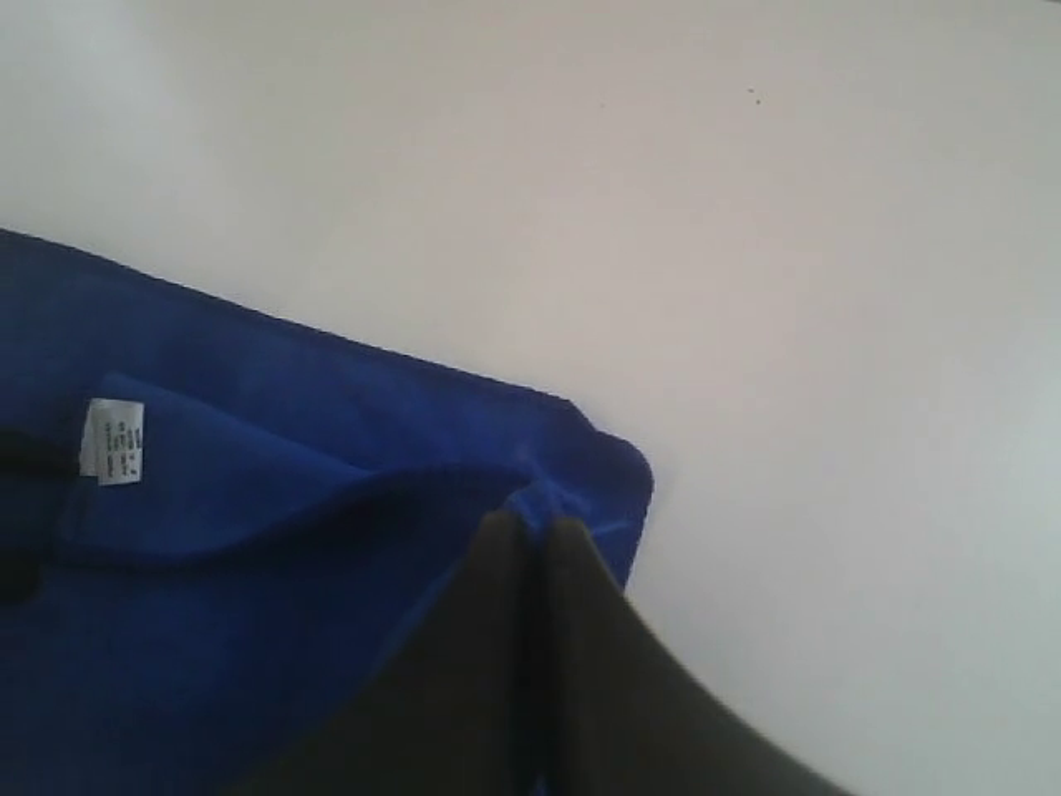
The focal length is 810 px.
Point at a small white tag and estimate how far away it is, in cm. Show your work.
Position in the image: (111, 438)
Edge pixels: (110, 485), (113, 400)
Apparent span = √((113 - 110)² + (485 - 400)²) = 85 px
True span ≈ 3.1 cm
Depth = focal length × true span / apparent span = 810 × 3.1 / 85 = 29.5 cm
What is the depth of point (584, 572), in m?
0.097
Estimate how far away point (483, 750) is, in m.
0.063
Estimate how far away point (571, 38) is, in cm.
36.4
